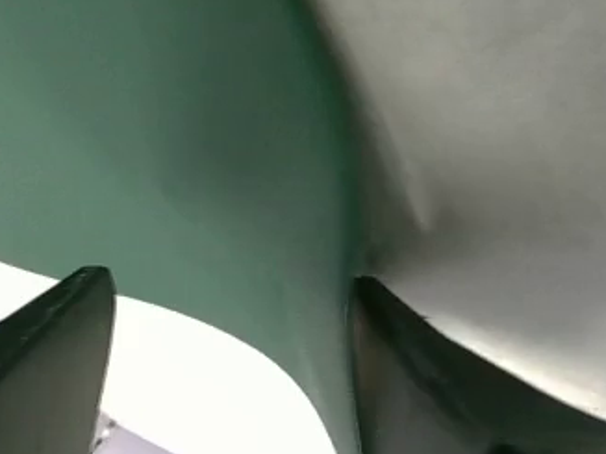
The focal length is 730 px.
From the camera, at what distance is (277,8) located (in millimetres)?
96

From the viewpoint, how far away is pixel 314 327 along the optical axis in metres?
0.160

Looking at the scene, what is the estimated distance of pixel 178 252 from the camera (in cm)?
18.3

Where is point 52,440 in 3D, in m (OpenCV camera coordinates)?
(-0.038, 0.033, 0.109)

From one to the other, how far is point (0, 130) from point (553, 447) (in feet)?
0.527

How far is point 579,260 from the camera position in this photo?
0.111 m

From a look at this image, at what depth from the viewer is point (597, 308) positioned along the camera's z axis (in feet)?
0.388

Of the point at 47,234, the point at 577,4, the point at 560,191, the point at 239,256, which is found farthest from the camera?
the point at 47,234

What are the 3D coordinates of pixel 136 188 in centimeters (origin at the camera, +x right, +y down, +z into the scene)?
(-3.8, -0.9, 16.6)

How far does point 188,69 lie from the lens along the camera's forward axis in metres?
0.118

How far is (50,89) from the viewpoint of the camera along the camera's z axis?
5.93 inches

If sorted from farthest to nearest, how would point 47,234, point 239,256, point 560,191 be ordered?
1. point 47,234
2. point 239,256
3. point 560,191

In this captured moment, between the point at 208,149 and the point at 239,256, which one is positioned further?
the point at 239,256

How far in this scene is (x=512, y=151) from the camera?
0.099m

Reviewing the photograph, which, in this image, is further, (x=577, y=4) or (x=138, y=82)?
(x=138, y=82)

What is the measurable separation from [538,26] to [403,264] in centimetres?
6.4

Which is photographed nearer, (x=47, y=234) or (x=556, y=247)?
(x=556, y=247)

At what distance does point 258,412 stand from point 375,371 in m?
0.188

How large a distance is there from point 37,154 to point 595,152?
0.458 feet

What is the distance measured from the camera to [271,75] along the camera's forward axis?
10.7cm

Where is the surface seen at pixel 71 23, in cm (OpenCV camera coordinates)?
(-4.1, -3.6, 12.5)
